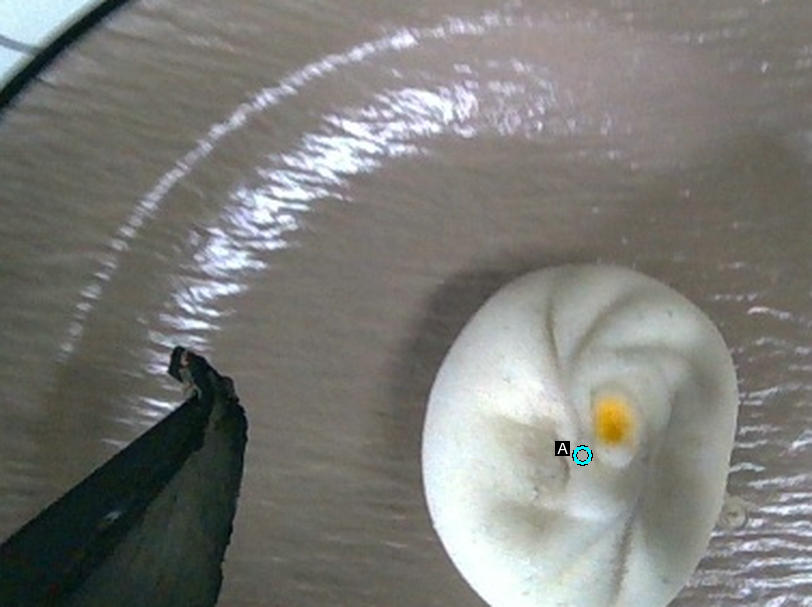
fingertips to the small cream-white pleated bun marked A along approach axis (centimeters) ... 1.5
